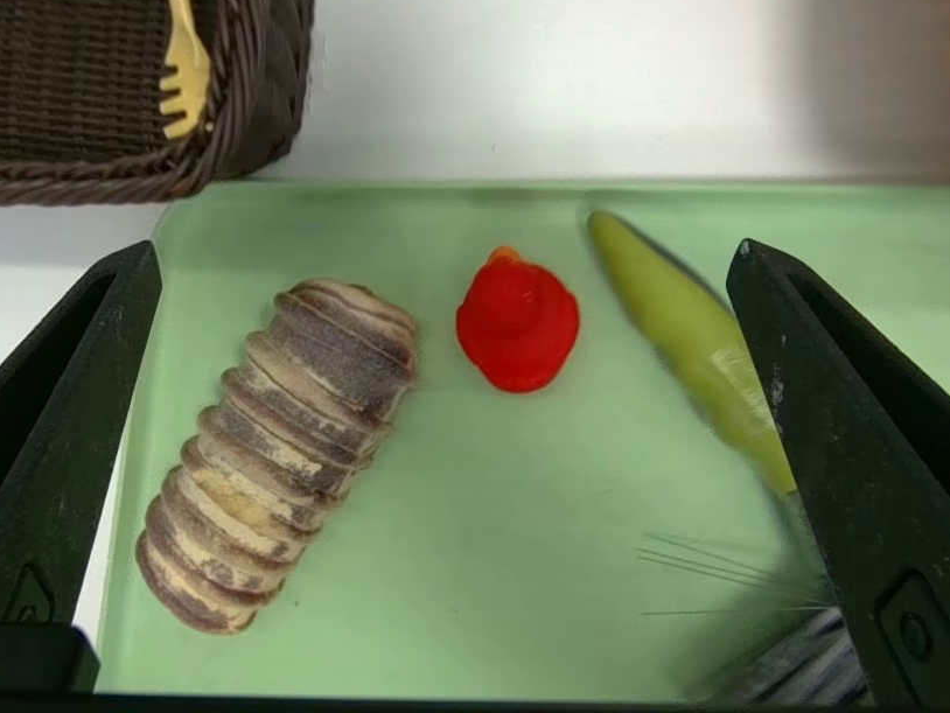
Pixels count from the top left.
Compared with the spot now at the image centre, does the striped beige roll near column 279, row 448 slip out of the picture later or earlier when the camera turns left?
later
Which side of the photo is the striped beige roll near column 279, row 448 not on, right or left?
right
